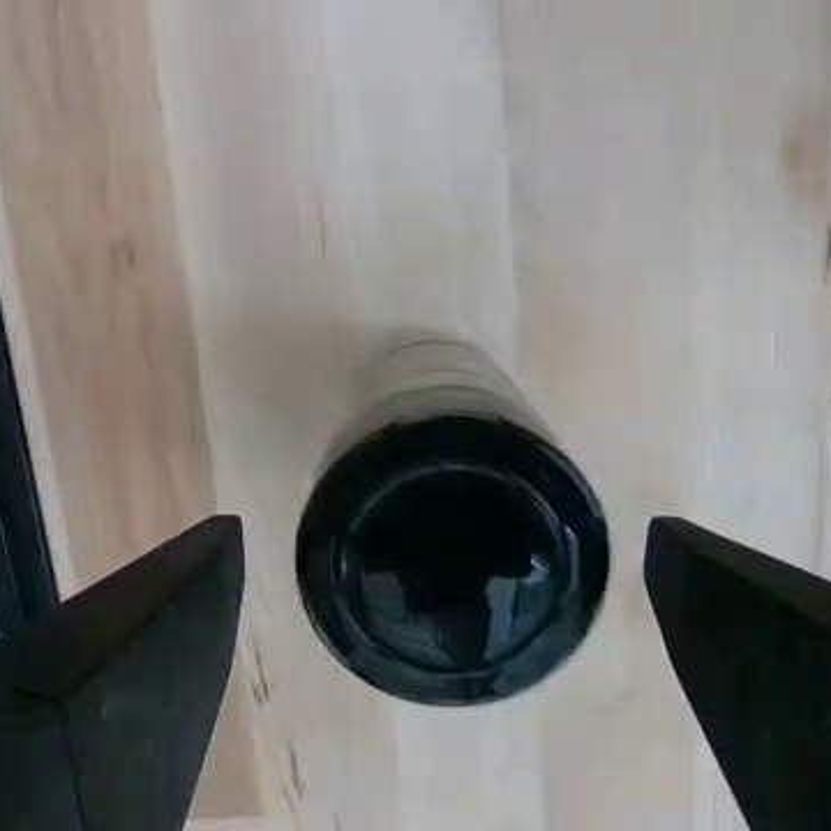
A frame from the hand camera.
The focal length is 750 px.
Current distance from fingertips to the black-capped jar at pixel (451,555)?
Distance is 0.6 centimeters.

